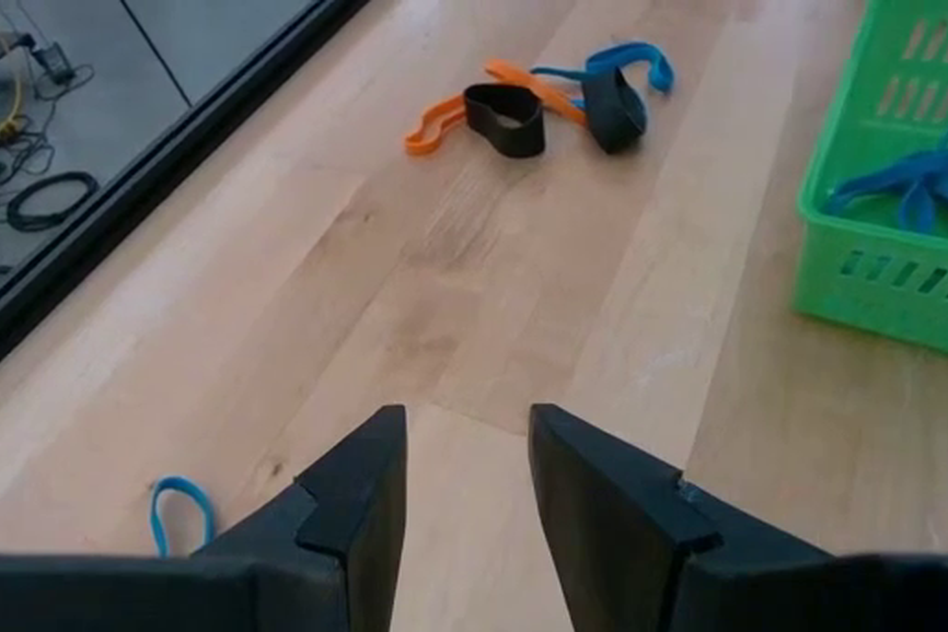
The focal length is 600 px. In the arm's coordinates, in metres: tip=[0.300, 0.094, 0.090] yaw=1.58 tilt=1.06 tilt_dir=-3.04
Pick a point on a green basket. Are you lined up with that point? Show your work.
Green basket: at (893, 282)
Where the gripper would land if lowered straight down: (499, 604)
Error right in the image ~ 0.134 m
Error up in the image ~ 0.079 m
Image right, in the arm's axes = (cos(yaw), sin(yaw)) = (cos(1.58), sin(1.58)) = (-0.009, 1.000)
Image up, in the arm's axes = (-sin(yaw), cos(yaw)) = (-1.000, -0.009)
Move = error right * image right + error up * image up = 0.134 * (-0.009, 1.000) + 0.079 * (-1.000, -0.009) = (-0.080, 0.133) m
Target = tip + move = (0.300, 0.094) + (-0.080, 0.133) = (0.220, 0.227) m
Distance to move = sqrt((-0.080)**2 + 0.133**2) = 0.155 m
Lined up (within 0.02 m)? 0.155 >= 0.02, so no
